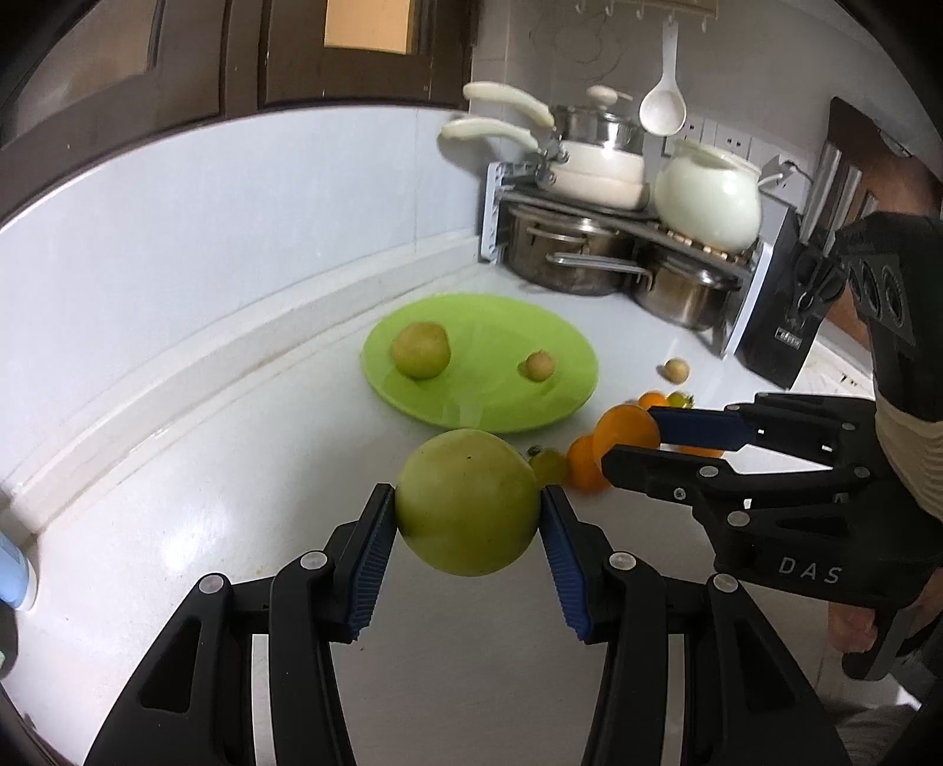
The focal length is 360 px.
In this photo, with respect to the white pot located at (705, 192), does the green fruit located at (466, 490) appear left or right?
Left

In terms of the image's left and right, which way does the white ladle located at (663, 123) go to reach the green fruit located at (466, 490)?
Left

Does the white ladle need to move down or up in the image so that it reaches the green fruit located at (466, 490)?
Down

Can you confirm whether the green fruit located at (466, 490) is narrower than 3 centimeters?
No

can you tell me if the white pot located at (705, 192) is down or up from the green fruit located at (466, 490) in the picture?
Up

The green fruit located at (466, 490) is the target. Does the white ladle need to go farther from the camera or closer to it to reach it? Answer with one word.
Closer

